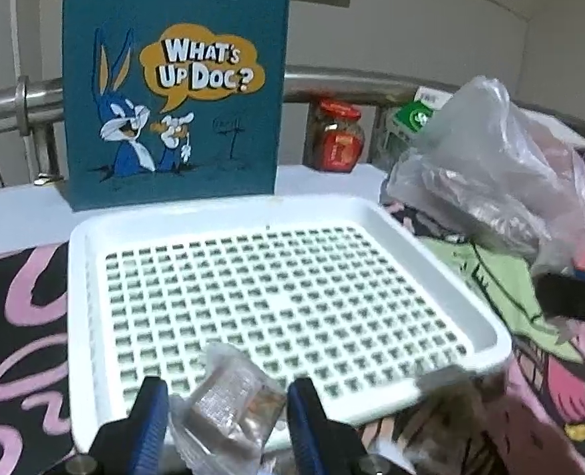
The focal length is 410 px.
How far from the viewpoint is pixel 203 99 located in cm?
45.3

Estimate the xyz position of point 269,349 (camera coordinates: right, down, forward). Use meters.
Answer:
(-0.015, 0.079, 0.280)

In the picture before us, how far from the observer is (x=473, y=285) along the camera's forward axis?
0.41m

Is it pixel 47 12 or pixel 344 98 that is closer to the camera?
pixel 344 98

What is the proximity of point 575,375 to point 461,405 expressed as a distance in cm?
15.4

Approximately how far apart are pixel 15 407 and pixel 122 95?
34.0cm

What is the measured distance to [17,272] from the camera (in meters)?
0.31

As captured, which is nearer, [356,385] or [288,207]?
[356,385]

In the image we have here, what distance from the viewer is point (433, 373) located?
9.78 inches

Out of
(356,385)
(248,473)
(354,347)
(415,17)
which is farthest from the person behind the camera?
(415,17)

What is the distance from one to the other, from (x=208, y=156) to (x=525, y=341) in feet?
1.33

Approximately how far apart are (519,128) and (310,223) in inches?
11.61

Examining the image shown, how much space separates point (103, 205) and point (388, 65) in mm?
1757

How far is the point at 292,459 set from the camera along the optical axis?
20.2 cm

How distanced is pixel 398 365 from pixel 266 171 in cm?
31.6

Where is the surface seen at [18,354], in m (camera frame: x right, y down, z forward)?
(-0.198, 0.083, 0.241)

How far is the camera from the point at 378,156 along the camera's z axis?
0.68 m

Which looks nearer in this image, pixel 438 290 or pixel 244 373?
pixel 244 373

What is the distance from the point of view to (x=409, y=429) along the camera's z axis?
0.821ft

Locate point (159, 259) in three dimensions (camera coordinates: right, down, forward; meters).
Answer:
(-0.117, 0.019, 0.349)

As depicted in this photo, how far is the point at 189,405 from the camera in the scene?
0.346 ft

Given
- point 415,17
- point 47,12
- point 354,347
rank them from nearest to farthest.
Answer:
point 354,347 → point 47,12 → point 415,17

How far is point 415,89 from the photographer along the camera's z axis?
0.68 m
